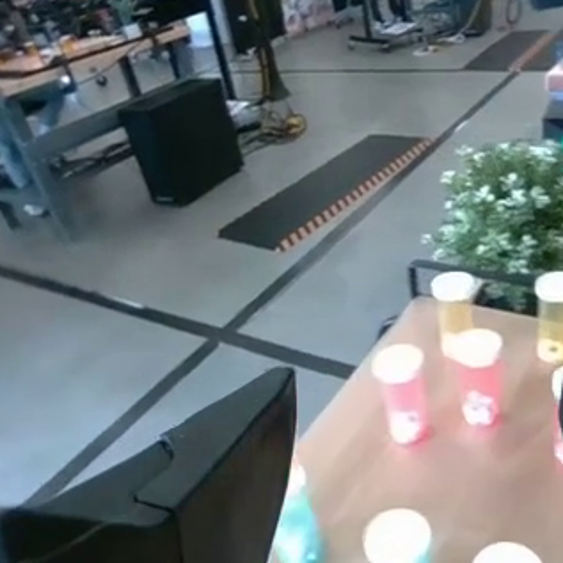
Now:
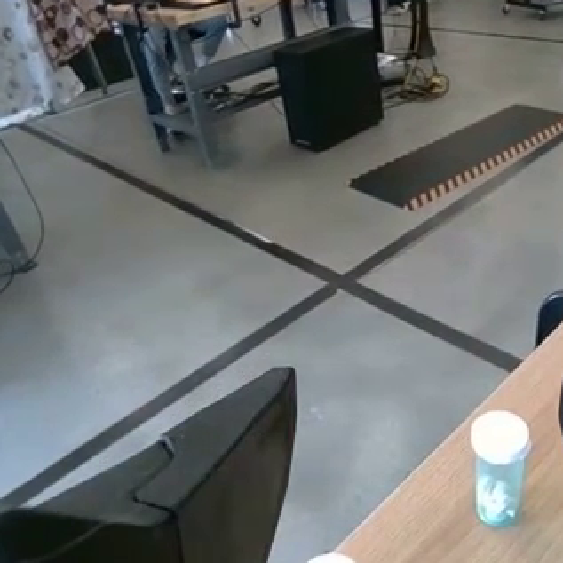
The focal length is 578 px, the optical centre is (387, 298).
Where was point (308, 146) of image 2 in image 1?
[170, 202]
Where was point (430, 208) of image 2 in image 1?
[302, 247]
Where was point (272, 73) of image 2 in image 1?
[121, 133]
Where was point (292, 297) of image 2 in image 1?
[172, 359]
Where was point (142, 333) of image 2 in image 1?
[8, 428]
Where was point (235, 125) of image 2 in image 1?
[89, 190]
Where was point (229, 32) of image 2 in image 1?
[70, 96]
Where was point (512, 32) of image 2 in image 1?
[360, 67]
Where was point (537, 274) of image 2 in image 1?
hidden
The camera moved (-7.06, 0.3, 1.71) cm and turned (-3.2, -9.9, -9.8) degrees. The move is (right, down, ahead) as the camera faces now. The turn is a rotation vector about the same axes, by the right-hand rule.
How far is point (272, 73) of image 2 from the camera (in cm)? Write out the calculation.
Same point in image 1: (121, 133)
Lens distortion: small
Corrected for the turn = (121, 133) rotated by (3.2, 9.9, 9.8) degrees = (263, 75)
Parallax in x = 263 - 272 = -9 px, too small to triangulate
Depth ≈ 386.9 cm
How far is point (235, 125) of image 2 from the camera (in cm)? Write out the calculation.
Same point in image 1: (89, 190)
Lens distortion: small
Corrected for the turn = (89, 190) rotated by (3.2, 9.9, 9.8) degrees = (226, 126)
Parallax in x = 226 - 235 = -9 px, too small to triangulate
Depth ≈ 379.3 cm
